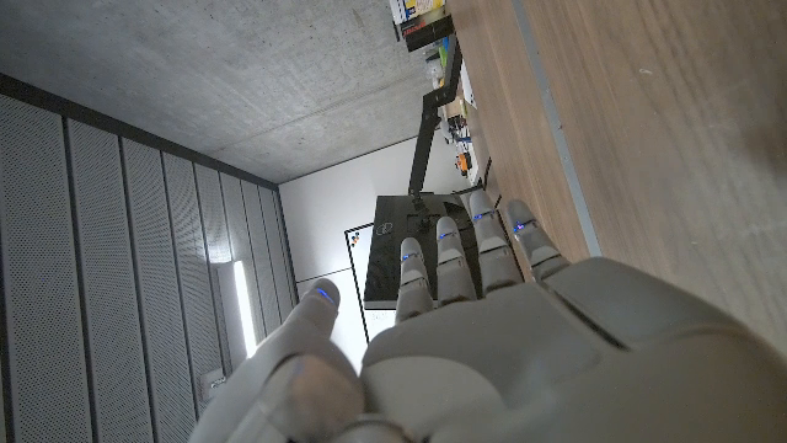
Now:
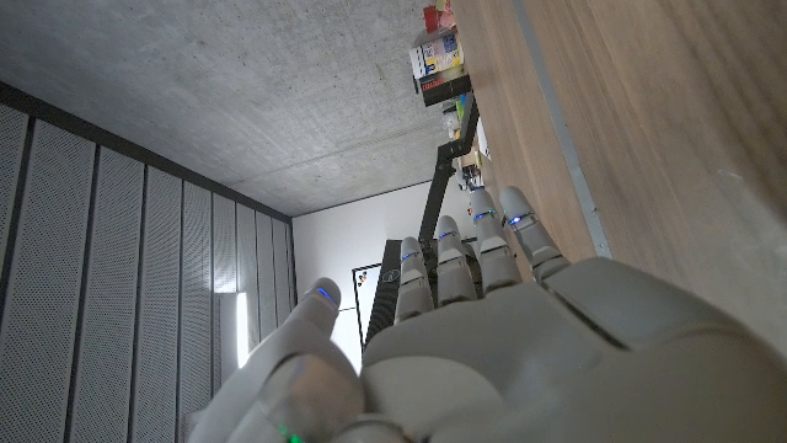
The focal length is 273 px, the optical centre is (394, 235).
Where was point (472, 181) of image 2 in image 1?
[458, 133]
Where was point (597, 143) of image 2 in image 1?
[561, 65]
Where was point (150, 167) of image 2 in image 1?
[125, 140]
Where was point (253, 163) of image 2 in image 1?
[233, 128]
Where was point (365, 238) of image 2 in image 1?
[355, 199]
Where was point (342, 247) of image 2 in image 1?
[332, 211]
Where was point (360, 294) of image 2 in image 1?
[355, 255]
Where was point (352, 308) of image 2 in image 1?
[347, 268]
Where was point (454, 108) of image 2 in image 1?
[437, 56]
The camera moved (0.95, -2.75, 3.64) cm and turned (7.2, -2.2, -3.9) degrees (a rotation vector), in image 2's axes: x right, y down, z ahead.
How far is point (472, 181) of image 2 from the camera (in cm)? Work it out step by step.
Match in image 1: (458, 133)
Lens distortion: small, but non-square pixels can throw off triangulation
Depth ≈ 146.7 cm
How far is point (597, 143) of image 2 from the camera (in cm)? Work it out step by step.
Match in image 1: (561, 65)
Lens distortion: small, but non-square pixels can throw off triangulation
Depth ≈ 18.0 cm
